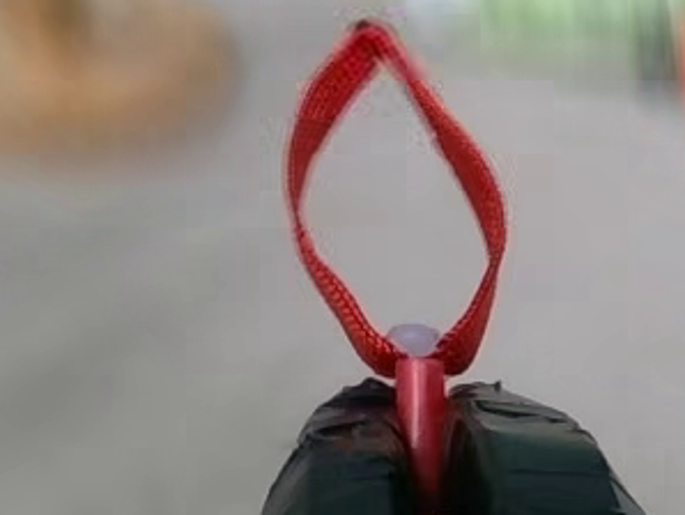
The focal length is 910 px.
Let me know the depth of the spot at pixel column 95, row 109. 30.5 cm
Let me know the depth of the spot at pixel column 630, row 56. 39.3 cm
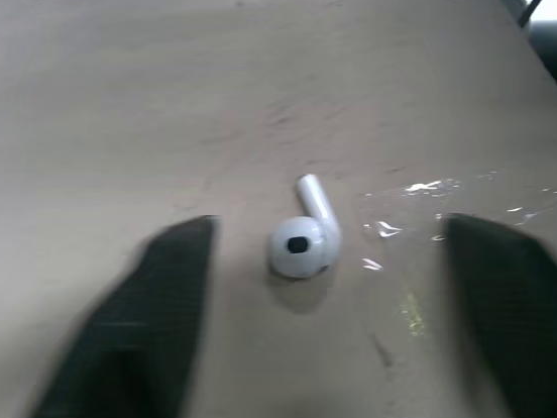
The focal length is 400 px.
Let me know the depth of the spot at pixel column 219, row 255. 10.7 cm
Let me know the depth of the spot at pixel column 214, row 2. 17.1 cm
